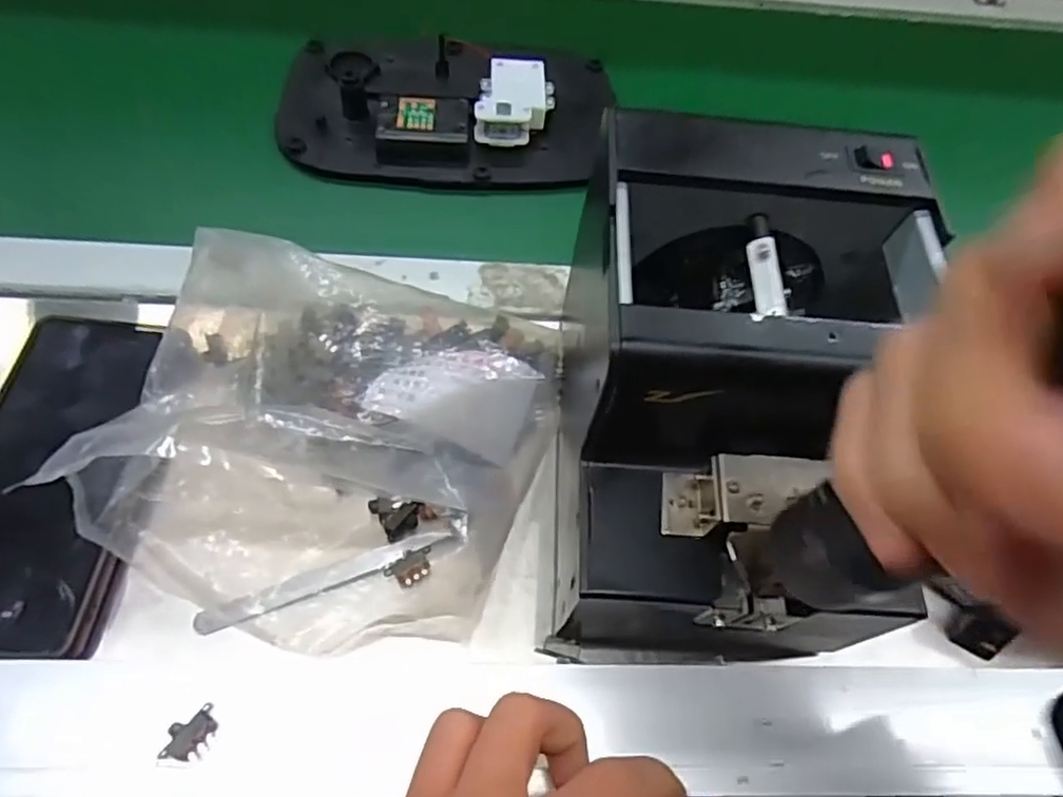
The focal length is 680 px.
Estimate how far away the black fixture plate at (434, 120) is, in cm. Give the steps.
Opposite edges: (281, 95), (600, 125)
Physical span ≈ 22.0 cm
Span in pixels = √((600 − 281)² + (125 − 95)²) = 320 px
Depth = focal length × physical span / span in pixels = 680 × 22.0 / 320 = 46.8 cm
